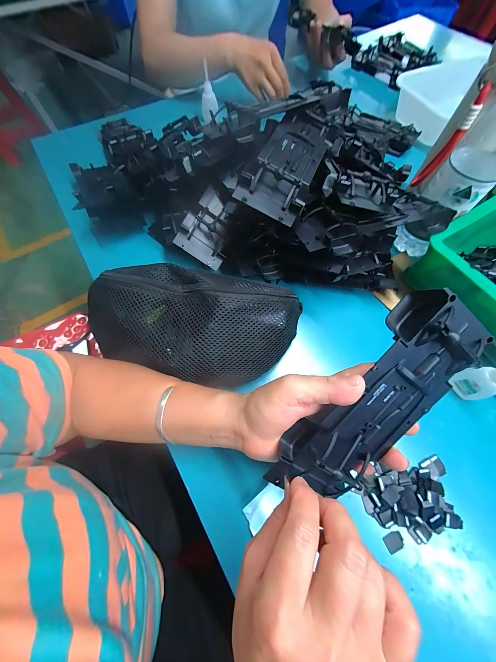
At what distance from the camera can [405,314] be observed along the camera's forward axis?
0.179 metres

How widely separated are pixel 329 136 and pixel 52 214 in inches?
71.25

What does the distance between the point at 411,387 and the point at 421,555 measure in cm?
18.4

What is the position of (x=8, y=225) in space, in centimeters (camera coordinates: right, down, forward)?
(-148.1, -65.2, 143.5)

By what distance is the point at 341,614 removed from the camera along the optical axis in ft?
0.352

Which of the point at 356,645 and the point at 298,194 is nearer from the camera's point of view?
the point at 356,645

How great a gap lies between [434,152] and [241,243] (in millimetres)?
305

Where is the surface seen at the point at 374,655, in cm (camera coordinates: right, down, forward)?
(6.0, 15.3, 11.0)

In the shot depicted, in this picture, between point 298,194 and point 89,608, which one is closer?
point 89,608

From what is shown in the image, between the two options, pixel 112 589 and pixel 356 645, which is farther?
pixel 112 589

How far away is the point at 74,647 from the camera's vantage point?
151 mm

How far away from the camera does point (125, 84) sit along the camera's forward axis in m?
1.474

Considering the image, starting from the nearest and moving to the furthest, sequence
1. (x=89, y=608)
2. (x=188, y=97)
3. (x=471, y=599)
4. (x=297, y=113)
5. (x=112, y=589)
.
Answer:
(x=89, y=608)
(x=112, y=589)
(x=471, y=599)
(x=297, y=113)
(x=188, y=97)

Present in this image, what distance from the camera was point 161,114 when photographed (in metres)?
0.575

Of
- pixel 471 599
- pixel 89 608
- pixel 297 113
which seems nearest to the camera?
pixel 89 608

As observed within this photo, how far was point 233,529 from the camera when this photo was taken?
9.14 inches

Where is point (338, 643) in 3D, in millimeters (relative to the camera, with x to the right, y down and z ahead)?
(41, 142, 106)

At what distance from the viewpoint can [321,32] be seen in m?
0.486

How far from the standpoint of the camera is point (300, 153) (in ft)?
0.948

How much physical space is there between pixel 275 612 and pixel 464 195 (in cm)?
42.5

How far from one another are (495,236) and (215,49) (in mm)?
649

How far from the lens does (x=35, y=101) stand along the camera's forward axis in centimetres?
148.7

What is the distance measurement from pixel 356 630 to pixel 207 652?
29.4cm
